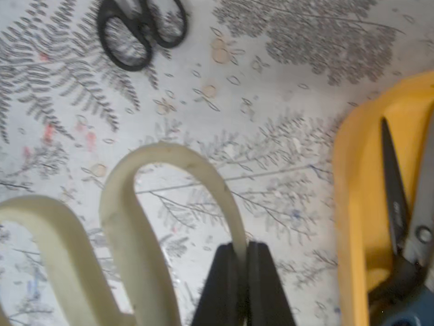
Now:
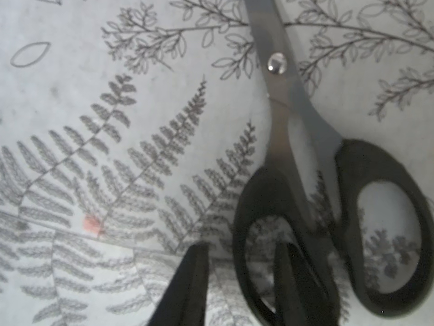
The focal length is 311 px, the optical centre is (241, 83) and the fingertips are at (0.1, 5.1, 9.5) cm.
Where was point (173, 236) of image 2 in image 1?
[80, 48]
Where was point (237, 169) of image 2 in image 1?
[98, 7]
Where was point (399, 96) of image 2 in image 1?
out of view
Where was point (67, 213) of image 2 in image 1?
[30, 55]
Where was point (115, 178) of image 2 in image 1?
[47, 32]
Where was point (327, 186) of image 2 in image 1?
out of view
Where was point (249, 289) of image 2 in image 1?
[113, 57]
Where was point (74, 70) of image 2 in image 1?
out of view
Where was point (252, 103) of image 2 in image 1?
out of view
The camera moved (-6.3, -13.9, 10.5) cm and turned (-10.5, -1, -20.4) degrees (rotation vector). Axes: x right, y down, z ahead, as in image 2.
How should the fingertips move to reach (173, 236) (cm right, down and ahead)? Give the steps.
Match in image 1: (80, 48)
Lens distortion: small
With the camera's turn undone = (80, 48) rotated by (10.5, 1, 20.4) degrees = (112, -67)
Shift in y = -67 - 236 = -303 px
Pixels from centre = -67 - 83 = -150 px
Depth = (focal length * move down - pixels from centre * move ahead) / shift = (311 * (-13.9) - (-150) * 10.5) / (-303) = (-4322.9 - (-1575)) / (-303) = -2747.9 / (-303) = 9.1 cm
Right of the camera ~ -2.0 cm
Down from the camera ~ 4.1 cm
Offset = (right, down, depth) - fingertips = (-2.0, 4.1, 9.1) - (0.1, 5.1, 9.5) = (-2.1, -1.0, -0.4) cm
Would the fingertips close on that exact spot? maybe
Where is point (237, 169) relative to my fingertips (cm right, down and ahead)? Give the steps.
Match in image 1: (98, 7)
Lens distortion: small
With the camera's turn undone = (98, 7) rotated by (10.5, 1, 20.4) degrees = (142, -104)
Shift in y = -104 - 169 = -273 px
Pixels from centre = -104 - 83 = -187 px
Depth = (focal length * move down - pixels from centre * move ahead) / shift = (311 * (-13.9) - (-187) * 10.5) / (-273) = (-4322.9 - (-1963.5)) / (-273) = -2359.4 / (-273) = 8.6 cm
Right of the camera ~ -0.1 cm
Down from the camera ~ 2.2 cm
Offset = (right, down, depth) - fingertips = (-0.1, 2.2, 8.6) - (0.1, 5.1, 9.5) = (-0.2, -2.9, -0.9) cm
Would the fingertips close on that exact spot? no
